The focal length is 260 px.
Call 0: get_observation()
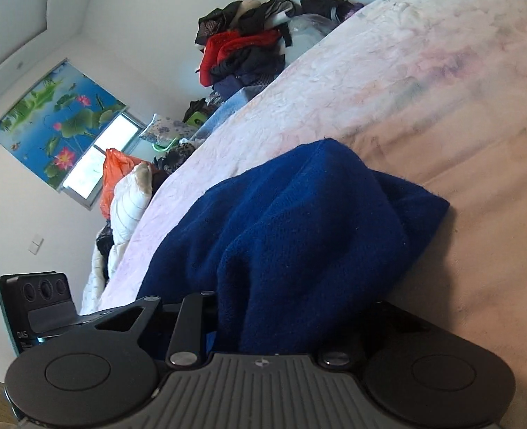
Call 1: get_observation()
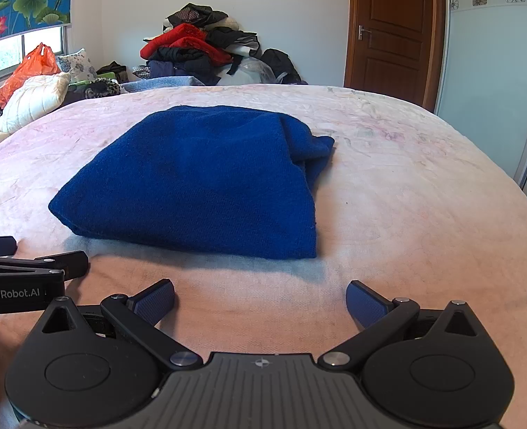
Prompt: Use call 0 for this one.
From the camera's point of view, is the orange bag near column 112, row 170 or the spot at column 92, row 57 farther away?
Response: spot at column 92, row 57

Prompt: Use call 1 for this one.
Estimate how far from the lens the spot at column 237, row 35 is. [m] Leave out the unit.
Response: 1.68

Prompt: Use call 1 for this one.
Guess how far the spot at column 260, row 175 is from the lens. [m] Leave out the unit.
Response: 0.17

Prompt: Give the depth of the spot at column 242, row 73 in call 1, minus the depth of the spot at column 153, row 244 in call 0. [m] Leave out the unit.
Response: 1.21

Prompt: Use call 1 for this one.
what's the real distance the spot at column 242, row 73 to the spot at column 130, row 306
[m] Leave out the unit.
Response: 1.99

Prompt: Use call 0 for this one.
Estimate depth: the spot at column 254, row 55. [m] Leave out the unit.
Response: 1.48

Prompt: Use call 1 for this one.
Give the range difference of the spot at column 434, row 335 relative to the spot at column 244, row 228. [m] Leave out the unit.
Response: -0.10

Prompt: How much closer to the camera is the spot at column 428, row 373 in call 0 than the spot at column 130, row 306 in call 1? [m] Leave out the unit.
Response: 0.04

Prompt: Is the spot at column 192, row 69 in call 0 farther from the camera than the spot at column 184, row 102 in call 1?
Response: Yes.

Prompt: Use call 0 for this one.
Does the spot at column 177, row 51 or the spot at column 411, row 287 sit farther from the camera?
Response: spot at column 177, row 51

